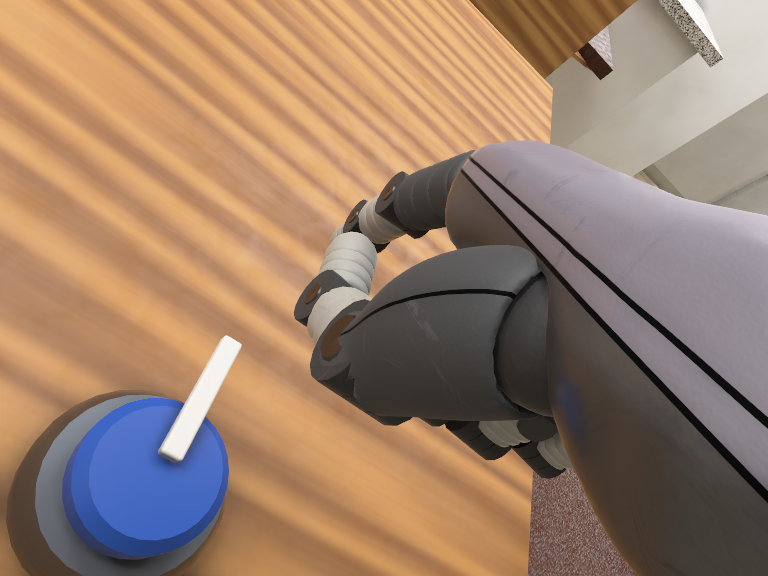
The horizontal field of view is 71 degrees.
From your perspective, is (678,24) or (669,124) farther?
(669,124)

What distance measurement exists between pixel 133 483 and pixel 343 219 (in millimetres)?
334

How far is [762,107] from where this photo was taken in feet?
11.511

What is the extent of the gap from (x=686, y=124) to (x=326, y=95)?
2733 mm

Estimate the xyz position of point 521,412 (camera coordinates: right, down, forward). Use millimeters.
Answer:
(22, 20, 84)

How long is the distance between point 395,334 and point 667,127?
316.0 centimetres

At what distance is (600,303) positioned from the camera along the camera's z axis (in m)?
0.064

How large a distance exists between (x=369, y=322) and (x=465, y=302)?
24mm

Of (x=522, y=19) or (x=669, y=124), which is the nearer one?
(x=522, y=19)

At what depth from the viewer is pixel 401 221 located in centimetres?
16.3

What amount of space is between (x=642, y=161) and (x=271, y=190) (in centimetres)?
293.2

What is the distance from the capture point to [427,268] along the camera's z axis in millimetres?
91

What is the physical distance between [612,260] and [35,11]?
20.07 inches

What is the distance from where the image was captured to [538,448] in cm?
13.5

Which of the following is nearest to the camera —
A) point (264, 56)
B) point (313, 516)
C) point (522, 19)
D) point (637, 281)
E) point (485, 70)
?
point (637, 281)

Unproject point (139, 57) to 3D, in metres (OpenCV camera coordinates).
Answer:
(-0.211, -0.199, 0.464)

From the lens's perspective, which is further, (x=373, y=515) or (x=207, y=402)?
(x=373, y=515)

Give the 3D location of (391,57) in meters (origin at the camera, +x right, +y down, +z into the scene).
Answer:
(0.010, -0.319, 0.742)

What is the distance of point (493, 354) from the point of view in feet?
0.264

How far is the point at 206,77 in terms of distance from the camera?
50.4 centimetres

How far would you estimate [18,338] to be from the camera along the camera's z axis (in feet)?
1.034

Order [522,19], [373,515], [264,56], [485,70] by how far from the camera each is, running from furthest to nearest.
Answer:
[522,19], [485,70], [264,56], [373,515]

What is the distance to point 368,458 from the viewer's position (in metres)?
0.431
